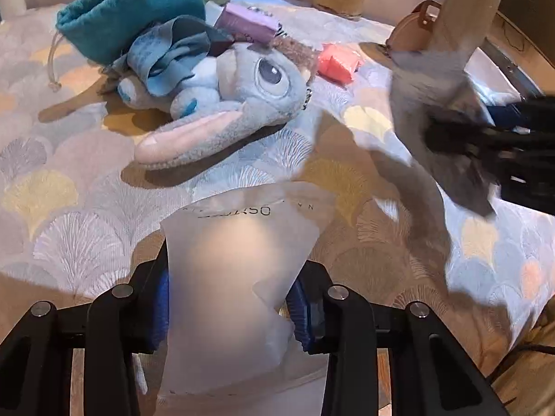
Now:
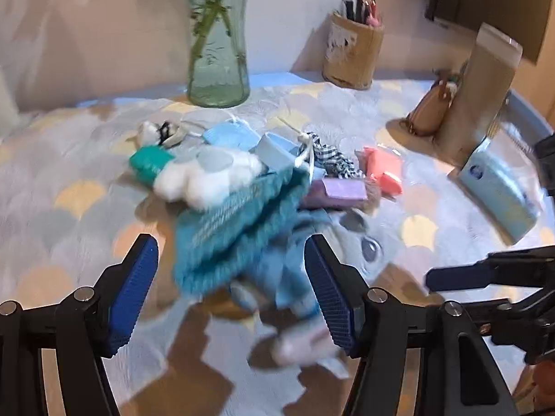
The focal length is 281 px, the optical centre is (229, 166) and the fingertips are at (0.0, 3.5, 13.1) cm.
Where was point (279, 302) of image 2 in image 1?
[153, 92]
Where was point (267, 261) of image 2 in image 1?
[152, 49]
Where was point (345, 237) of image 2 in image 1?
[242, 53]
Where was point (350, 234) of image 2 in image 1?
[249, 52]
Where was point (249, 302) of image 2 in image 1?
[129, 93]
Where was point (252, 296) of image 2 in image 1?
[133, 87]
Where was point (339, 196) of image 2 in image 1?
[241, 16]
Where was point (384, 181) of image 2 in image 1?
[332, 65]
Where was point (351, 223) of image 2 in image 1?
[258, 49]
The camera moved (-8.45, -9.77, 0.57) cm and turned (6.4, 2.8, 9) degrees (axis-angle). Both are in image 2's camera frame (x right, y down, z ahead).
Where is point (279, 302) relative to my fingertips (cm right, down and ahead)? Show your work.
Same point in image 1: (153, 92)
Lens distortion: too large to triangulate
Depth: about 14.9 cm
Right of the camera: about 3.0 cm
Down from the camera: about 8.0 cm
Offset = (right, down, depth) - fingertips = (3.0, 8.0, 14.9) - (0.0, 3.5, 13.1) = (3.0, 4.5, 1.8) cm
Is that point where the fingertips would close? no
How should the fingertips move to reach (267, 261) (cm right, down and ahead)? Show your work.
Same point in image 1: (152, 49)
Lens distortion: too large to triangulate
Depth: about 15.2 cm
Right of the camera: about 2.2 cm
Down from the camera: about 5.4 cm
Offset = (right, down, depth) - fingertips = (2.2, 5.4, 15.2) - (0.0, 3.5, 13.1) = (2.2, 1.9, 2.1) cm
Is that point where the fingertips would close? no
